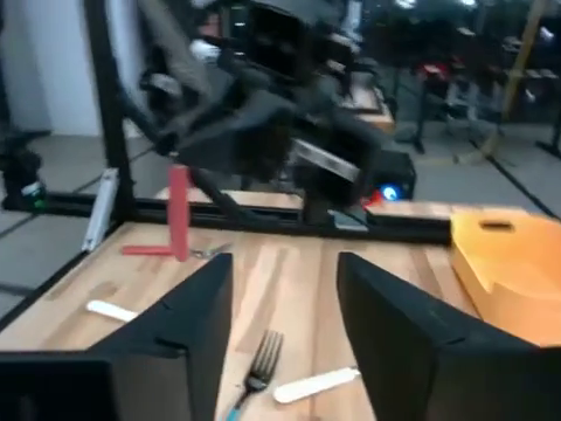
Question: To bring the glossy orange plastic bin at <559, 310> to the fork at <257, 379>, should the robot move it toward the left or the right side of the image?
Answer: Left

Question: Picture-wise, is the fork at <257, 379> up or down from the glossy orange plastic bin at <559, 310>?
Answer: Down

